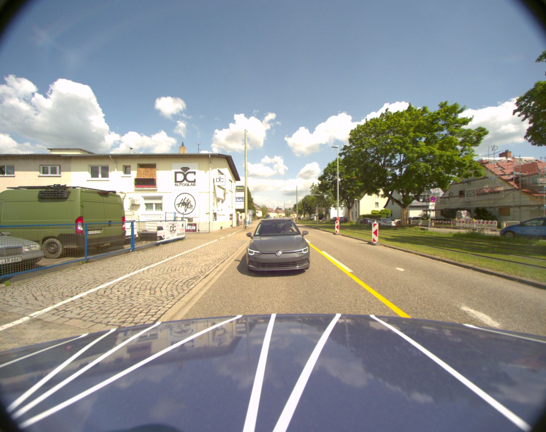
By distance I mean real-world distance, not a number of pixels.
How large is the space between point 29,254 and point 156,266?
2907mm

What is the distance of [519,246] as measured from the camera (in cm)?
1016

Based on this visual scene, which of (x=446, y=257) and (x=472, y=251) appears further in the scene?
(x=472, y=251)

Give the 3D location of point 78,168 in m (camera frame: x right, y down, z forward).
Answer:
(-18.32, -4.62, 17.92)

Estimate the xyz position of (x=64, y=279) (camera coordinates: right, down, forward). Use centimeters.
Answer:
(-549, 160, 502)

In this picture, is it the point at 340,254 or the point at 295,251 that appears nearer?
the point at 295,251

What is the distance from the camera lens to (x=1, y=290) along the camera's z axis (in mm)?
4098

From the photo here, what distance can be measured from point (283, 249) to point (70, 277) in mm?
5780

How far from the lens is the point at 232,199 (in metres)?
25.9

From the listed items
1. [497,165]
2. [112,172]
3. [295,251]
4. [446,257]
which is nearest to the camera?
[295,251]

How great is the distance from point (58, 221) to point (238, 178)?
2287cm

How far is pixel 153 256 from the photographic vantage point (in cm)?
788

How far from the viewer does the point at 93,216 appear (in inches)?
285

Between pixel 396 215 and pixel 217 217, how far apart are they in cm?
4406

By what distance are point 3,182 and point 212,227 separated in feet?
66.0

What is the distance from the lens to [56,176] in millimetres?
18079

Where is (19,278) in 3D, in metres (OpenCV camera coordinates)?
(-6.70, 1.58, 5.04)

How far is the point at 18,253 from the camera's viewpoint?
4530 mm

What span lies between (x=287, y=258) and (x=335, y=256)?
3.61 m

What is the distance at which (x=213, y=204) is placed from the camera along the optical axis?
1799 centimetres

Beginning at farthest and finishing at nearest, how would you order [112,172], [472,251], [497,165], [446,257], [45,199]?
[497,165] > [112,172] > [472,251] > [446,257] > [45,199]

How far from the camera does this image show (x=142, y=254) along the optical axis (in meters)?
8.31

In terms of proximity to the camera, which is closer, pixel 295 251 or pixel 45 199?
pixel 295 251
